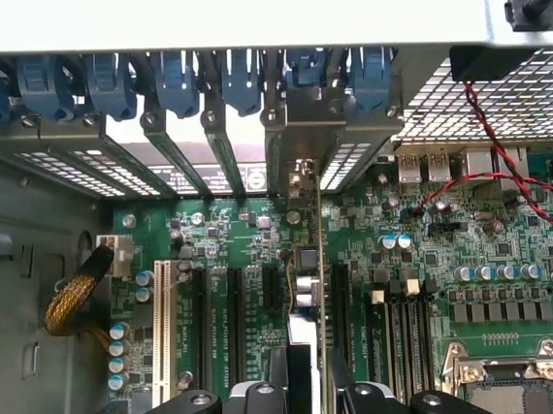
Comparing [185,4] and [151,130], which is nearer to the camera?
[185,4]

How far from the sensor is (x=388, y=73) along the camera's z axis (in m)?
0.117

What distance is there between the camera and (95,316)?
21.3 cm

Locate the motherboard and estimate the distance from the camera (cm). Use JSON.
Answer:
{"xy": [424, 270], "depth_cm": 23.0}

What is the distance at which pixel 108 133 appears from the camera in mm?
134

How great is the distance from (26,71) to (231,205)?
0.453 feet

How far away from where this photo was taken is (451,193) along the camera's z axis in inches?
9.31

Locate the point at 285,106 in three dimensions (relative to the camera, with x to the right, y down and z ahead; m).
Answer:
(0.003, -0.034, 0.128)

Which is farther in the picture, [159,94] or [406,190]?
[406,190]

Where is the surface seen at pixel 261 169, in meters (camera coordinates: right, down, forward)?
(-0.009, -0.023, 0.232)

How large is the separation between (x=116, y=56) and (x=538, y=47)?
0.114 metres

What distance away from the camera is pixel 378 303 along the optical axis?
20.9cm

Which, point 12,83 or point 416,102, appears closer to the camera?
point 12,83

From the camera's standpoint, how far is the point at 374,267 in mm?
230

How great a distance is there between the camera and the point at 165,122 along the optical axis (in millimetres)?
131

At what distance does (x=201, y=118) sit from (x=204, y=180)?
8.0cm

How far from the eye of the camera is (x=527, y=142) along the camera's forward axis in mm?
209

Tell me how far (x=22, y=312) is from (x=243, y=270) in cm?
11.2
